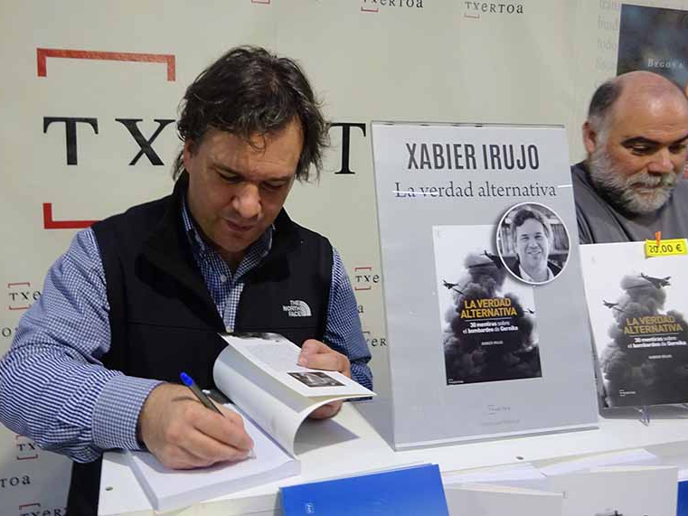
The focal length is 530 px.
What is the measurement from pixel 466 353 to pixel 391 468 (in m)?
0.19

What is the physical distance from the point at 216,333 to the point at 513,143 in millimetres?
673

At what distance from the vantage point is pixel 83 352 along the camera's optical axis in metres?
0.89

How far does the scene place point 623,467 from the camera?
68 centimetres

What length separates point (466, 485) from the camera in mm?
633

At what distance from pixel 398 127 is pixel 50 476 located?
1494 mm

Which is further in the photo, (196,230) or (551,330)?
(196,230)

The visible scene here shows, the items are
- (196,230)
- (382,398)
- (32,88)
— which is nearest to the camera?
(382,398)

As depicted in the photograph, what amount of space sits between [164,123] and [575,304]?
126 cm

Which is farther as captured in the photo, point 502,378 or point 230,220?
point 230,220

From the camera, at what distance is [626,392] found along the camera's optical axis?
0.81 meters

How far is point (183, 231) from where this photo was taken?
1.08 meters

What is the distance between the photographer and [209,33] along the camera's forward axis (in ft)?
5.09

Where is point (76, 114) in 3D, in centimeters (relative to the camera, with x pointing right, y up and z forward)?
(-76, 41, 147)

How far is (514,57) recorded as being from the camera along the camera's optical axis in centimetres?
178

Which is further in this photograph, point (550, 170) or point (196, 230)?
point (196, 230)

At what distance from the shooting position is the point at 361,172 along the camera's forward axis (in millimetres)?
1736

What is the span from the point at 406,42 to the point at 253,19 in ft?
1.60

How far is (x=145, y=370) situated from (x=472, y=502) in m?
0.73

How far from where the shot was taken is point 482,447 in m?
0.73

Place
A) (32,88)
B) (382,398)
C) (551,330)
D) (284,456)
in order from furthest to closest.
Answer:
(32,88) → (382,398) → (551,330) → (284,456)

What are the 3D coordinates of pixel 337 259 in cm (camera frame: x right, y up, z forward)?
(-2, 0, 131)

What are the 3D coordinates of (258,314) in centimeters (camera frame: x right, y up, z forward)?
(-18, -12, 113)
